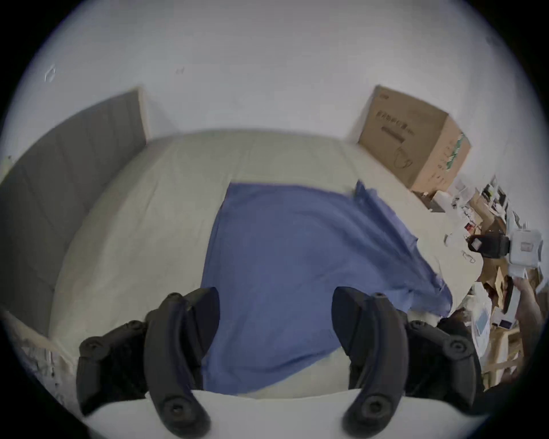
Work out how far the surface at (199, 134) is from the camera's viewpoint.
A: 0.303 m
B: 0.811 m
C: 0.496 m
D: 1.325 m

B

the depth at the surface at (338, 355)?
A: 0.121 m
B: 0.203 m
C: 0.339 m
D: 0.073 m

B

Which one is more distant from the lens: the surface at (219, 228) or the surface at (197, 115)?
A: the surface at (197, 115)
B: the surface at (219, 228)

A

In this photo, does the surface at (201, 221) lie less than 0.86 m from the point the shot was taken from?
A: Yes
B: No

A

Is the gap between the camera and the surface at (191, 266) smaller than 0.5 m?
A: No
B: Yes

B

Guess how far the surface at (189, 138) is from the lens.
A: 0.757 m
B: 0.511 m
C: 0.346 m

A

